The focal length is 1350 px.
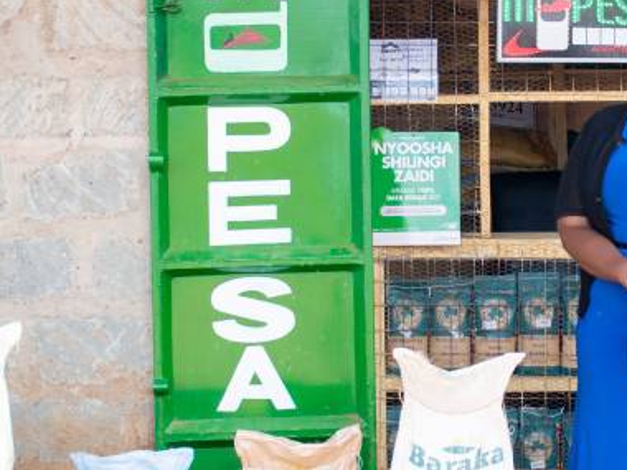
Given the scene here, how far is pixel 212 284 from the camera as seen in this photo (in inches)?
162

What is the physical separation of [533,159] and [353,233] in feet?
3.23

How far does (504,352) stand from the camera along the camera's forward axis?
468cm

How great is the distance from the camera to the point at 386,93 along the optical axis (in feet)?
14.8

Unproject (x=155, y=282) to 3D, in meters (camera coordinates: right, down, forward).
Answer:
(-0.47, 0.14, 4.09)

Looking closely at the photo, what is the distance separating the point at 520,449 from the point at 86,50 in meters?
1.97

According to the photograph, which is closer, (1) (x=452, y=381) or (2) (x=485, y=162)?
(1) (x=452, y=381)

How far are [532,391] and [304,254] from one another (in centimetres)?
111

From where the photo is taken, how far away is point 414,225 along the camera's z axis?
4.52m

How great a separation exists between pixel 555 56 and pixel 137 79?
1.36 m

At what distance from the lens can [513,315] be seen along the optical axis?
4648mm

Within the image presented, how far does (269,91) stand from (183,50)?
0.94 ft

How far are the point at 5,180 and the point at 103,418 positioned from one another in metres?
0.78

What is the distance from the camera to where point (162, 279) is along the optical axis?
410cm

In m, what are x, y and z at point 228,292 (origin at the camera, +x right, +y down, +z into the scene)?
(-0.25, 0.17, 4.11)

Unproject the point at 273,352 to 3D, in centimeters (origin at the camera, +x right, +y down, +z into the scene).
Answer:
(-12, 35, 411)

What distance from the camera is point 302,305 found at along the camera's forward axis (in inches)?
162

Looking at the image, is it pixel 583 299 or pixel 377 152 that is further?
pixel 377 152

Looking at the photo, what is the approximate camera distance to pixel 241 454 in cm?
371

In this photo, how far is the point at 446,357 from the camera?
4.64 meters
